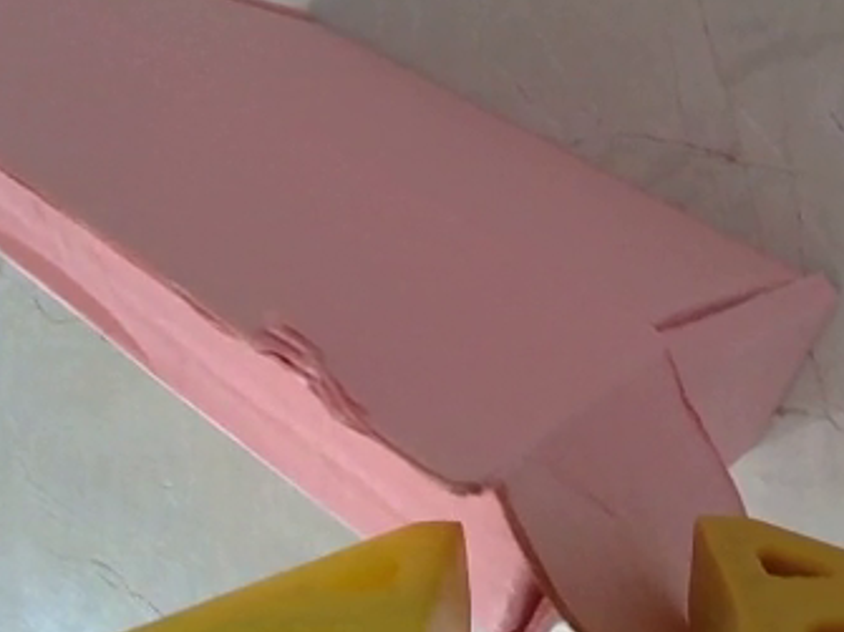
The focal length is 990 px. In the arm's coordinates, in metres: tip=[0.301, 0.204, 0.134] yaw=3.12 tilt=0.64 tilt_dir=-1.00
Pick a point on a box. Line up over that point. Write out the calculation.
Box: pixel (273, 177)
Where the gripper would land: (576, 575)
Gap right in the picture ≈ -0.045 m
Gap up in the picture ≈ 0.040 m
Picture right, in the arm's axes = (cos(yaw), sin(yaw)) = (cos(3.12), sin(3.12)) = (-1.000, 0.022)
Picture up, in the arm's axes = (-sin(yaw), cos(yaw)) = (-0.022, -1.000)
Move = gap right · picture right + gap up · picture up = -0.045 · (-1.000, 0.022) + 0.040 · (-0.022, -1.000) = (0.044, -0.041) m
Target = tip + move = (0.301, 0.204) + (0.044, -0.041) = (0.345, 0.163) m
Distance to move = √(0.044² + (-0.041)²) = 0.060 m
Lined up before moving (within 0.02 m)? 0.060 ≥ 0.02, so no
